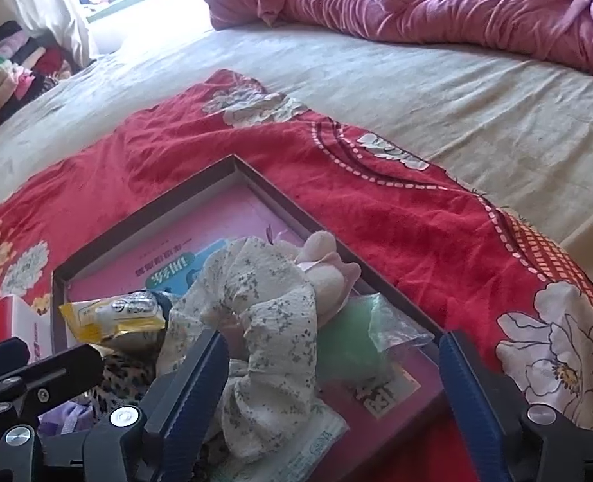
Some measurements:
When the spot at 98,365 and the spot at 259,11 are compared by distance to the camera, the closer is the spot at 98,365.
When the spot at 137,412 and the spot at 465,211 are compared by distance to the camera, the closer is the spot at 137,412.
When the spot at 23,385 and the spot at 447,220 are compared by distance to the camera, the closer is the spot at 23,385.
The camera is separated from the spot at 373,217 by 30.4 centimeters.
